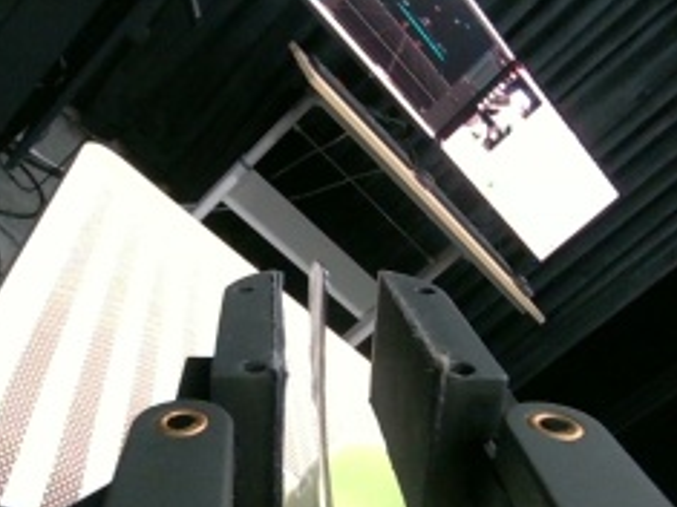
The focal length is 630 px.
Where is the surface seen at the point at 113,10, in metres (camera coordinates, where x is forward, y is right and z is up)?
(1.356, -0.497, 0.537)

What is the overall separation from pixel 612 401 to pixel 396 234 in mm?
970

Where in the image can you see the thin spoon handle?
[321,413]

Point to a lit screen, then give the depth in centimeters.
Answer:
(471,79), 199.8 centimeters

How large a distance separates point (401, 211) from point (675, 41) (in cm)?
112.4

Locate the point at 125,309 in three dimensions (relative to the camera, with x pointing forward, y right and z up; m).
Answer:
(0.286, -0.101, -0.026)

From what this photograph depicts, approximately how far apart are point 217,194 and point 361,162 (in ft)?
1.83

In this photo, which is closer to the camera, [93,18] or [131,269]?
[131,269]

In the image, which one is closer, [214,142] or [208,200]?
[208,200]

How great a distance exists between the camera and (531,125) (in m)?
2.10

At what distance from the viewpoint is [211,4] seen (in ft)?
6.82

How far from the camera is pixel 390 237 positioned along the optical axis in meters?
2.42

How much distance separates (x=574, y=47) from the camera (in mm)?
2318

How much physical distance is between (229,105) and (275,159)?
0.26 metres

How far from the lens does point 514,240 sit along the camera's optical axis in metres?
2.33

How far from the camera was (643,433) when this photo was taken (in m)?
1.70

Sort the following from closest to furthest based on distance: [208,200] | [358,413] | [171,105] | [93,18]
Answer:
[358,413], [93,18], [208,200], [171,105]

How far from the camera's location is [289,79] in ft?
7.24

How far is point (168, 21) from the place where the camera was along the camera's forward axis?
82.20 inches
